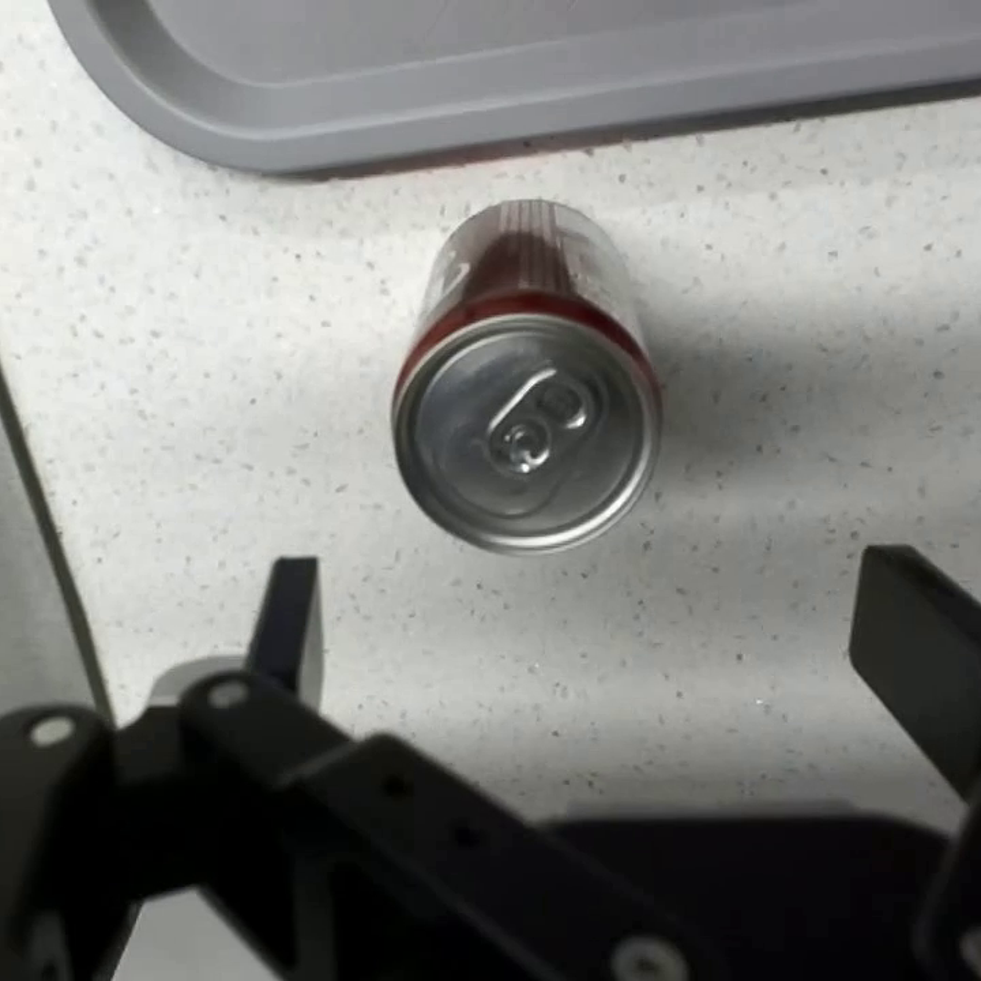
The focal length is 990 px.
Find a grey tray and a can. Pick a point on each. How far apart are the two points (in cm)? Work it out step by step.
Grey tray: pixel (286, 86), depth: about 27.2 cm
Can: pixel (529, 383), depth: about 19.7 cm
Difference across the image: about 10.5 cm
Depth difference = 27.2 - 19.7 = 7.5 cm
Distance = sqrt(difference across the image^2 + depth difference^2) = sqrt(10.5^2 + 7.5^2) = 12.9 cm
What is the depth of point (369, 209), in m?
0.288
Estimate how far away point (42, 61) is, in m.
0.280
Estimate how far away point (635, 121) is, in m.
0.254
